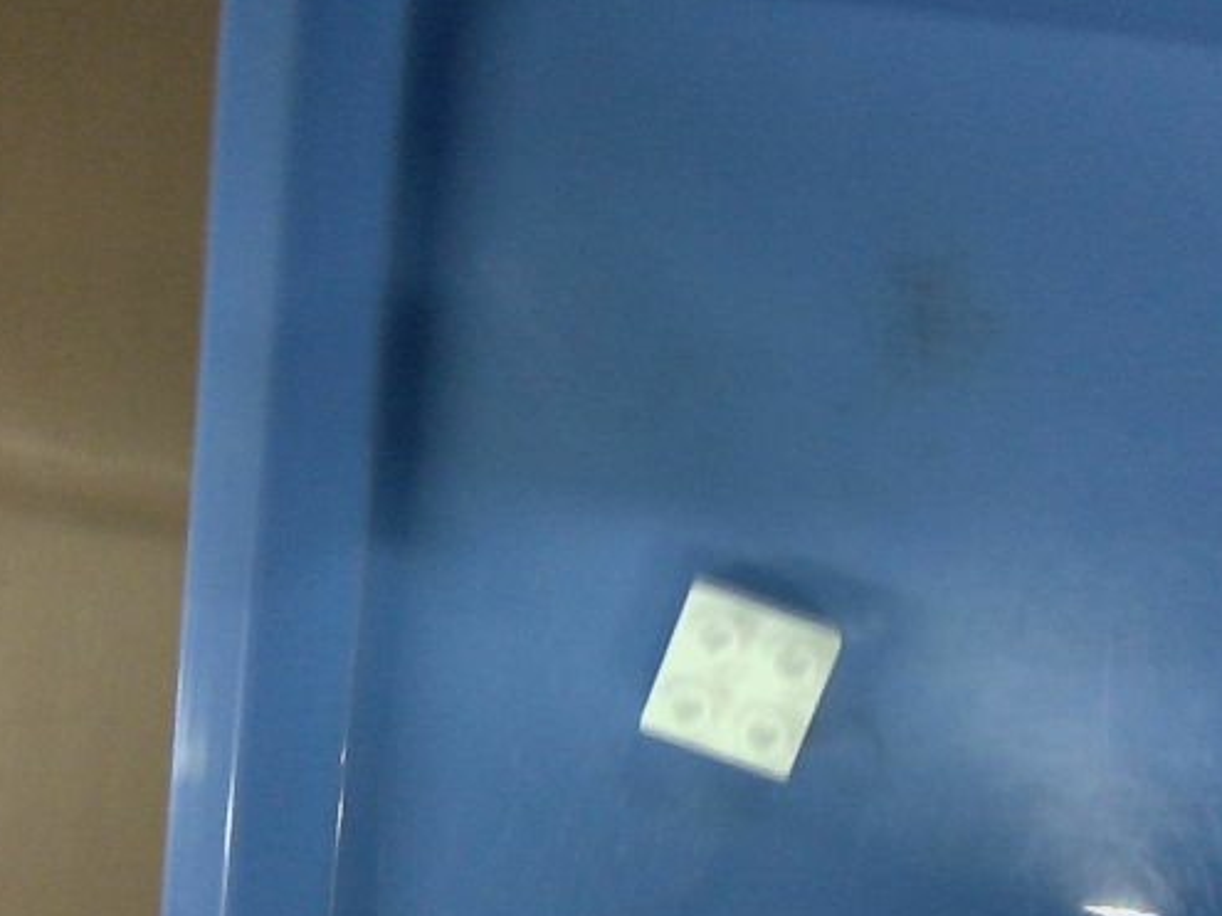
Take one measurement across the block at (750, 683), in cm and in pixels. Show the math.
Real size ≈ 3.8 cm
Edge pixels: (665, 651), (818, 709)
Size in the image = √((818 - 665)² + (709 - 651)²) = 164 px
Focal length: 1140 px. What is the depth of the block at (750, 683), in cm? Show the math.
Distance from the camera = focal length × real size / size in the image = 1140 × 3.8 / 164 = 26.4 cm
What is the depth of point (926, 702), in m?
0.277
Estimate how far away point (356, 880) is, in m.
0.290
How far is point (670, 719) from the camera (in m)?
0.270
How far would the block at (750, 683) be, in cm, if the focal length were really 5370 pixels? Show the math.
Distance from the camera = focal length × real size / size in the image = 5370 × 3.8 / 164 = 124.4 cm
